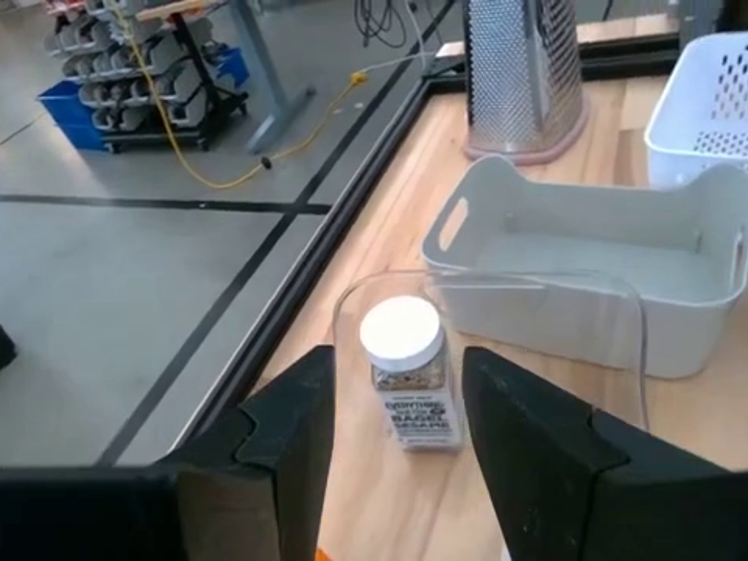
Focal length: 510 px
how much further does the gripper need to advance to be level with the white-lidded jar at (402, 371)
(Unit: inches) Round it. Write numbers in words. six inches
